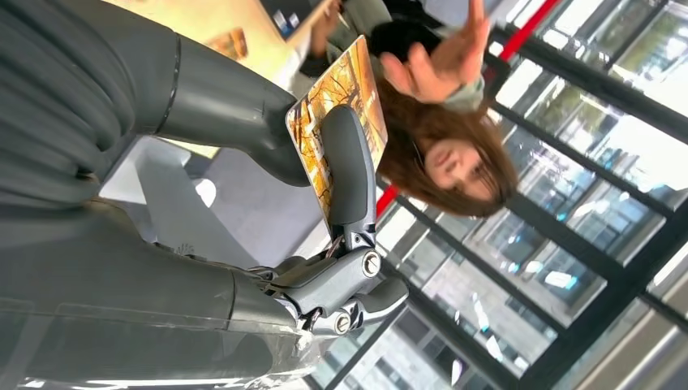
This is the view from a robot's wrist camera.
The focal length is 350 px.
depth at the point at (162,175): 1.383m.
sensor-to-point at (291,53) distance: 0.682m.
estimated 3D distance, the point at (162,175) to the point at (291,53): 0.953m.
